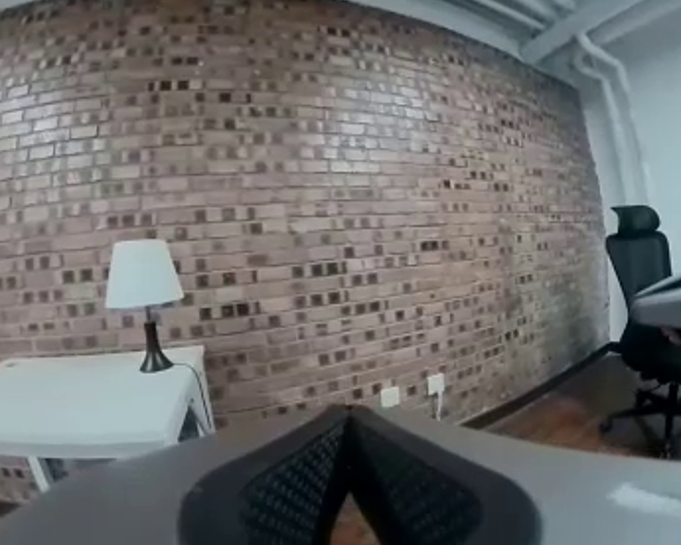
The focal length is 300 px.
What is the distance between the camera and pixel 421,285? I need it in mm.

1355

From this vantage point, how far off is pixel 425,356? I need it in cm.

136.4

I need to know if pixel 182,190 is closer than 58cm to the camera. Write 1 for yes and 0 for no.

0

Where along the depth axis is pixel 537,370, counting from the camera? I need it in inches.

65.8

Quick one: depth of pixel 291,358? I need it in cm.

114.8

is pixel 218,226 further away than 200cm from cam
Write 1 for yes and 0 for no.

0

